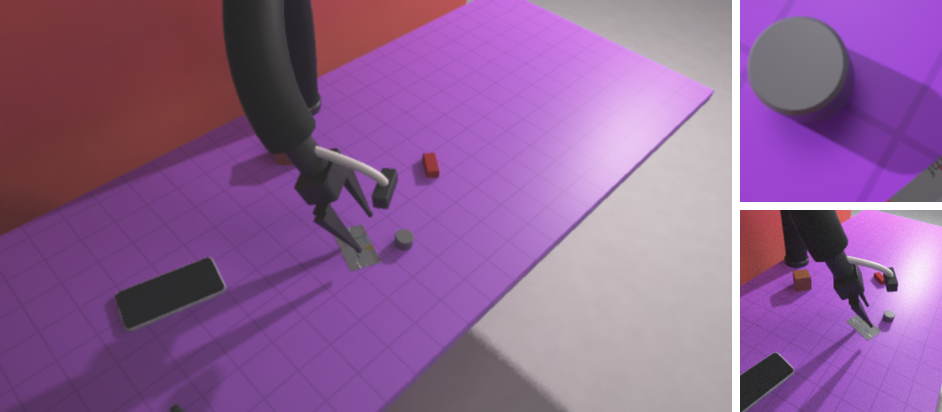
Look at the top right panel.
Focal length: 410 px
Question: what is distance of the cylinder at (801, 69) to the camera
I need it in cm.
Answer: 12.7 cm

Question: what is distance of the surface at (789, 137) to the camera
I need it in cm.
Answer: 14.6 cm

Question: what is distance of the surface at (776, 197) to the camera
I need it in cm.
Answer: 14.3 cm

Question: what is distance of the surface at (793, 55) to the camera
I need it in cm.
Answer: 12.8 cm

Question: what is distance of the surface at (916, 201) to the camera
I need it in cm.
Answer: 13.5 cm

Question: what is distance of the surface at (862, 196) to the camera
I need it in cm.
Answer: 13.9 cm

